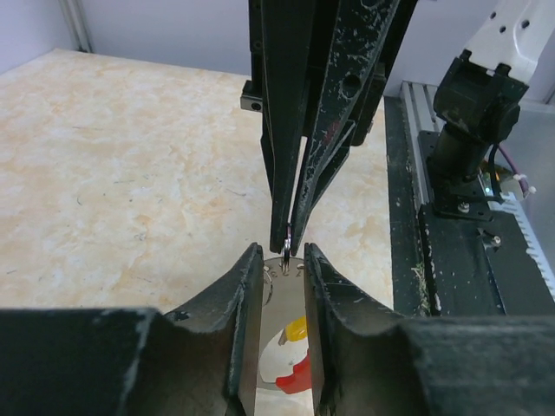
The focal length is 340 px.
(1) How far does point (449, 125) lie from the point of view of this shot?
Solution: I'd say 42.8 centimetres.
(2) What distance separates point (97, 266) from point (378, 341)?
Solution: About 34.8 centimetres apart.
(3) how far away is point (30, 263) from point (214, 305)
Solution: Straight line: 33.4 centimetres.
(4) For this image, determine the depth of point (214, 305).
Solution: The depth is 8.1 centimetres.
(5) Of point (35, 83) and point (378, 341), which lies nearer to the camera?
Solution: Point (378, 341) is closer to the camera.
